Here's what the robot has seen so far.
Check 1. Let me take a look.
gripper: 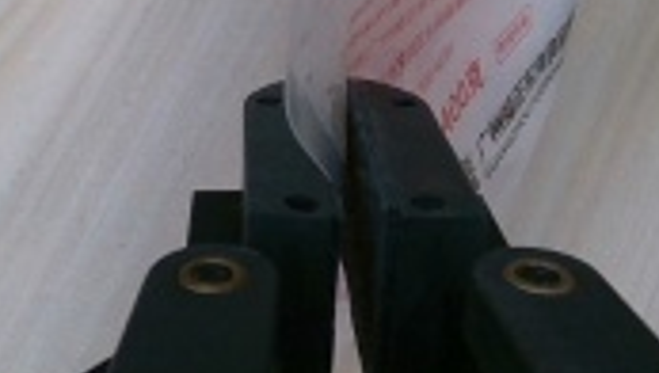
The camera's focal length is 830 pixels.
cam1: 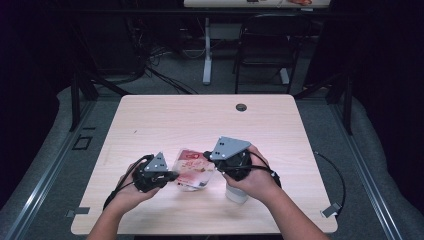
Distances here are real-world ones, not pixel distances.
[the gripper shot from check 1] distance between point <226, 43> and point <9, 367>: 0.096 m.
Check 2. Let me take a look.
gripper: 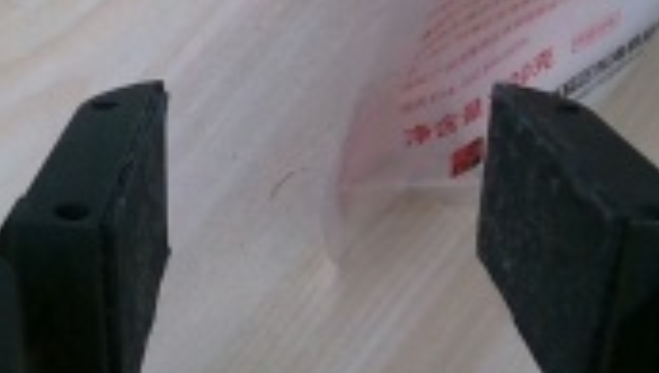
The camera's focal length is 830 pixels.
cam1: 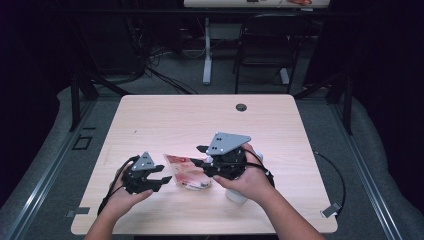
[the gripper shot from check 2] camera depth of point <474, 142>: 0.174 m.
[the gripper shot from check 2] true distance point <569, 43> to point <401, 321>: 0.069 m.
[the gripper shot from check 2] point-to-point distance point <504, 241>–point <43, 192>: 0.060 m.
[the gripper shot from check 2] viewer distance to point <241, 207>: 0.196 m.
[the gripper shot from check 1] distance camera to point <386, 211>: 0.084 m.
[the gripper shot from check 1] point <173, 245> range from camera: 0.196 m.
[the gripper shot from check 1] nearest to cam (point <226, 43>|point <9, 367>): Point <9, 367>.
